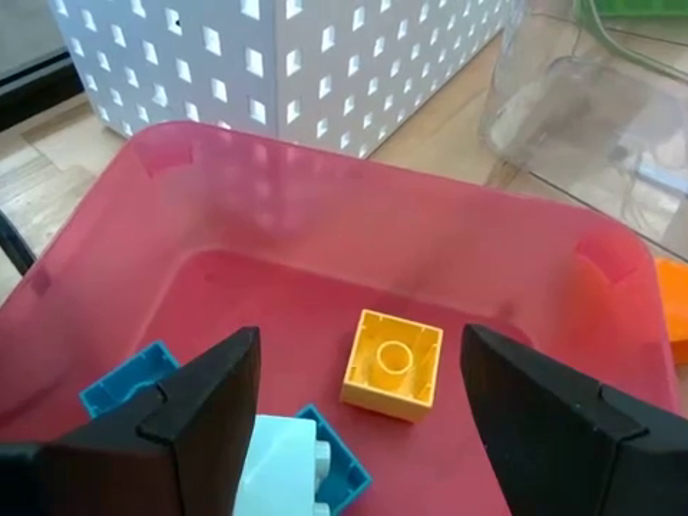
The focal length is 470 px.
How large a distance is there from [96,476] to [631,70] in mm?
418

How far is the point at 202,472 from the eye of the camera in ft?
0.222

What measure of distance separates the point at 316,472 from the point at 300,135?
0.127 metres

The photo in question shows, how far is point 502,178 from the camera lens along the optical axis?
0.886 feet

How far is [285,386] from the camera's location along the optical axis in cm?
18.6

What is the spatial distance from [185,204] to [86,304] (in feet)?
0.198

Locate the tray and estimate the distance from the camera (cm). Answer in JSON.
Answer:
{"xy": [288, 215], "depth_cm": 20.0}

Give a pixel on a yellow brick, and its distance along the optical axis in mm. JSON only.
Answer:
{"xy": [394, 364], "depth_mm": 174}

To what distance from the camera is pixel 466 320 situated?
0.696 feet

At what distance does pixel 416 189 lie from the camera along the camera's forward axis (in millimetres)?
173

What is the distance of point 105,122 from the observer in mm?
257

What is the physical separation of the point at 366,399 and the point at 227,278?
8.6 cm

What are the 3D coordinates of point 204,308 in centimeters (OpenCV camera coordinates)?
(-6.2, 2.3, 20.3)

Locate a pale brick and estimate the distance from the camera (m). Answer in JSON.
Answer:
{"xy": [284, 459], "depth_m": 0.114}

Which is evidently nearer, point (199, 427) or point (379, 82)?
point (199, 427)

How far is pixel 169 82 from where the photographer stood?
194 millimetres

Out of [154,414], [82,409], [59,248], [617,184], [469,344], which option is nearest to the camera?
[154,414]

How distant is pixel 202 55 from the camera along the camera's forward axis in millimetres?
169

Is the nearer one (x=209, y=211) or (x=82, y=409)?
(x=82, y=409)

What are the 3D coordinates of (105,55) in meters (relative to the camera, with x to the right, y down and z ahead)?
(-0.112, -0.095, 0.211)

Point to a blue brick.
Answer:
(135, 380)
